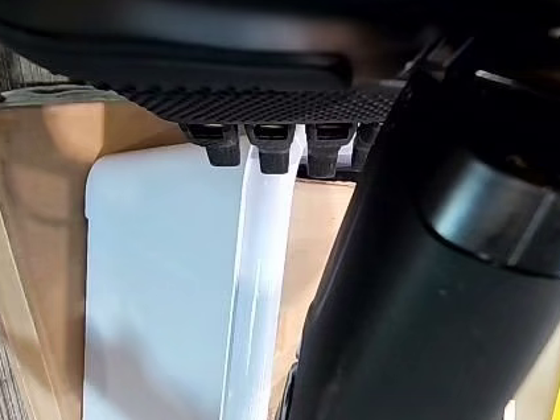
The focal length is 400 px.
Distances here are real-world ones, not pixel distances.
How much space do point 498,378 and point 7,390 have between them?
0.767 meters

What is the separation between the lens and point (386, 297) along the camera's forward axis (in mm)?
59

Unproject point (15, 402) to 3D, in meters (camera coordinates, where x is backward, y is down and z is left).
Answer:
(-0.648, 0.295, 0.405)

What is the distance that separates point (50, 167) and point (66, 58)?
464mm

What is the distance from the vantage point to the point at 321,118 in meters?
0.091

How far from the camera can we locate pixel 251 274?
24.4 cm

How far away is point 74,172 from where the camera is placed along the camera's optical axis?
47.6cm

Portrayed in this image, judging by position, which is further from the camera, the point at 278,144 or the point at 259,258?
the point at 259,258

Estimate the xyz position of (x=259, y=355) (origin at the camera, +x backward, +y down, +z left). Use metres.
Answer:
(-0.256, 0.092, 0.013)

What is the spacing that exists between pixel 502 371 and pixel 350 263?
0.028 m

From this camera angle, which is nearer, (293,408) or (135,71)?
(135,71)

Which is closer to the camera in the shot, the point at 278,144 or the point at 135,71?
the point at 135,71

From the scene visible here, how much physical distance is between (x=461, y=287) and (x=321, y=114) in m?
0.049

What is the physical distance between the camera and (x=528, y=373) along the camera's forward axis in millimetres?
63

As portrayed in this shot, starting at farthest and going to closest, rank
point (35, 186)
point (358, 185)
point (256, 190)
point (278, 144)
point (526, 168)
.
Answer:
point (35, 186), point (256, 190), point (278, 144), point (358, 185), point (526, 168)

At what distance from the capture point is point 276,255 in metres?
0.242

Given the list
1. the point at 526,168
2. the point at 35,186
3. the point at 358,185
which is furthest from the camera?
the point at 35,186

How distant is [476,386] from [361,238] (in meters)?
0.029

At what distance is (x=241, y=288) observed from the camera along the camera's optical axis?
253 mm

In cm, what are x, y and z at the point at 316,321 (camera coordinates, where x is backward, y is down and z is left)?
(-7.5, 2.1, -0.7)

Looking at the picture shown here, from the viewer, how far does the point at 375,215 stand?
0.193ft

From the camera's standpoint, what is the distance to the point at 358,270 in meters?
0.062

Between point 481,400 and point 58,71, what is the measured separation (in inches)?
3.30
